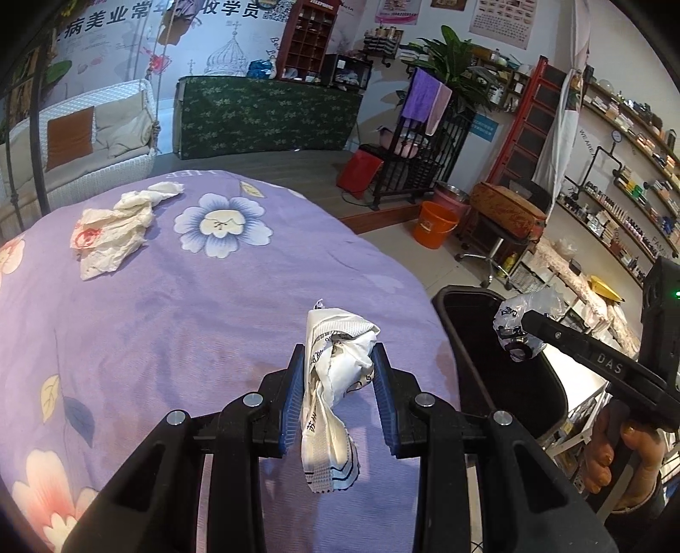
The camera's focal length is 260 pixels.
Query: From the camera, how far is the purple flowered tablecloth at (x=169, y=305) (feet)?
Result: 0.7
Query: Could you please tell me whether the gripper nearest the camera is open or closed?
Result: Partly open, around crumpled packaging
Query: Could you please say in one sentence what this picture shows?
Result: A black two-fingered gripper is at a crumpled piece of white packaging over a purple floral cloth, in a room that looks like a beauty salon.
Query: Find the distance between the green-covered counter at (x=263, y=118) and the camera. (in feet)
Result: 6.3
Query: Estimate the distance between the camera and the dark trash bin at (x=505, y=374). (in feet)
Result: 1.4
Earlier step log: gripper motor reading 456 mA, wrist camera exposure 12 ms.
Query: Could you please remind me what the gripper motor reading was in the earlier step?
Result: The gripper motor reading was 456 mA.
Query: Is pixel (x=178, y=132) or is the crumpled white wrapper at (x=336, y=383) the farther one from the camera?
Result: pixel (x=178, y=132)
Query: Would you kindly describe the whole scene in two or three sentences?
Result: A surface covered with a purple floral cloth fills the foreground, with crumpled packaging on it and a black bin beside it. On the right, a hand holds another black gripper with a crumpled clear plastic item at its tip. Behind are a white woven seat with cushions, a green-covered counter, an orange bucket, and wall shelves lined with small bottles.
